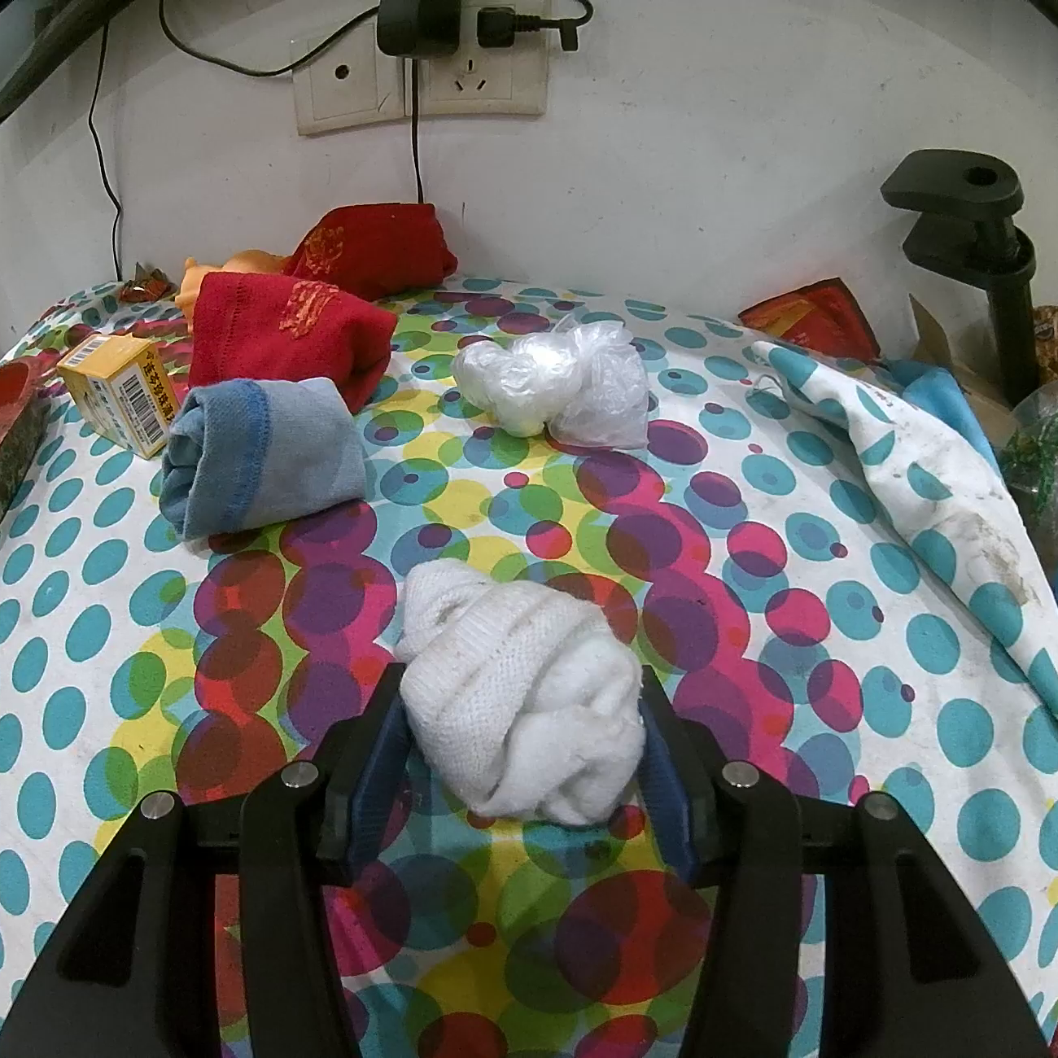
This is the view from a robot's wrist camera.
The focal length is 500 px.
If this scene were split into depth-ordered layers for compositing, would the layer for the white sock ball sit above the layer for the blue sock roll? yes
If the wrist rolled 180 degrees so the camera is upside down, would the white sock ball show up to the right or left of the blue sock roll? left
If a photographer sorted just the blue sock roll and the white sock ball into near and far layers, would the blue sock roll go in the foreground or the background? the background
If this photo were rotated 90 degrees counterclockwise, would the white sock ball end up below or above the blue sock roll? above
